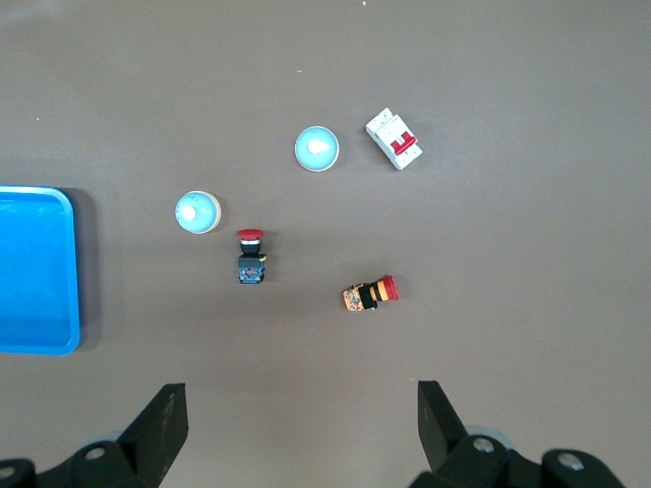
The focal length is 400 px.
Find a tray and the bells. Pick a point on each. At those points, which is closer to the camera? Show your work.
Tray: pixel (36, 268), depth ~ 62.3 cm
Bells: pixel (195, 212), depth ~ 55.7 cm
Depths: 55.7 < 62.3
Answer: bells
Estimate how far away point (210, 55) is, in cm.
56.6
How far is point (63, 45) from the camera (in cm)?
57.5
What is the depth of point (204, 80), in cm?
57.1
